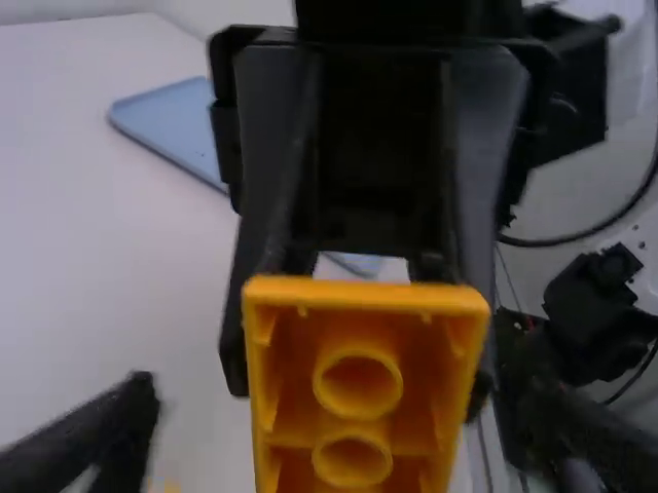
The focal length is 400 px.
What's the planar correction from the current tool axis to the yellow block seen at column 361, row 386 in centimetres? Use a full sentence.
Aligning the claw with the yellow block seen at column 361, row 386 in the gripper's frame takes 0.3 centimetres right and 3.2 centimetres up.
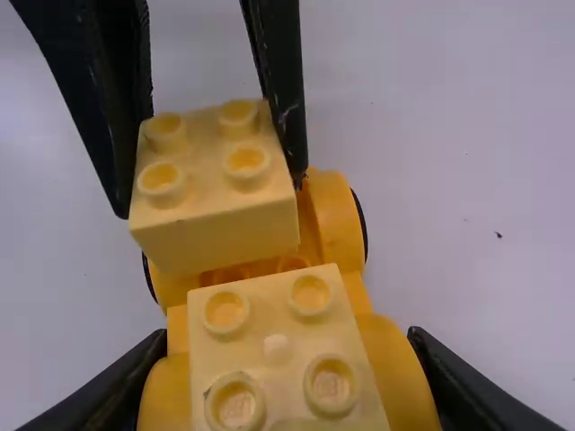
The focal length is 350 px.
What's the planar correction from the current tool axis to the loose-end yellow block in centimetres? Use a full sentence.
Aligning the claw with the loose-end yellow block in the gripper's frame takes 1.6 centimetres left and 4.8 centimetres up.
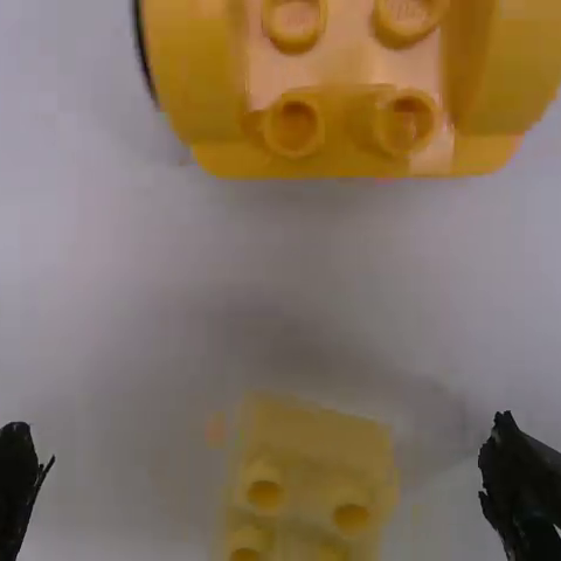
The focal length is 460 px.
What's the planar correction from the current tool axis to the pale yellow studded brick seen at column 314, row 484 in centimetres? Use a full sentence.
Aligning the claw with the pale yellow studded brick seen at column 314, row 484 in the gripper's frame takes 1.1 centimetres right and 0.1 centimetres down.
